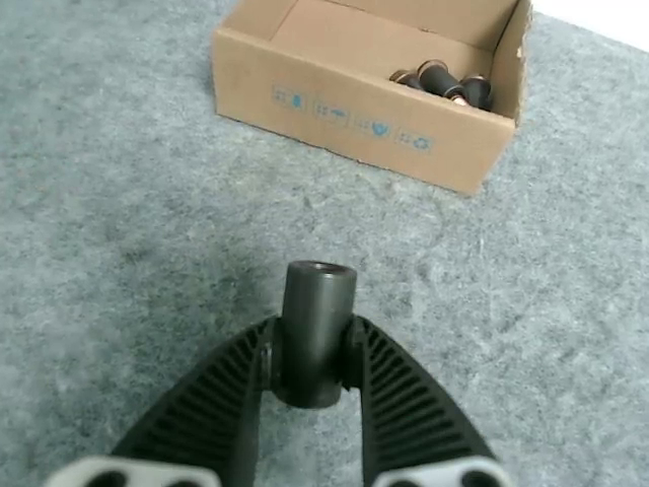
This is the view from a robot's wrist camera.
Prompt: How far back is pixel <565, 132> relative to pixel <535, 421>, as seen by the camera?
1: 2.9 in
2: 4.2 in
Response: 2

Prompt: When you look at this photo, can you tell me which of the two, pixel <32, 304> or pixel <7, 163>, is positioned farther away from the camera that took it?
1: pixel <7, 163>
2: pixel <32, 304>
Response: 1

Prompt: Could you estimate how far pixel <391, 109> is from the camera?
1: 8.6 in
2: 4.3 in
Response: 1

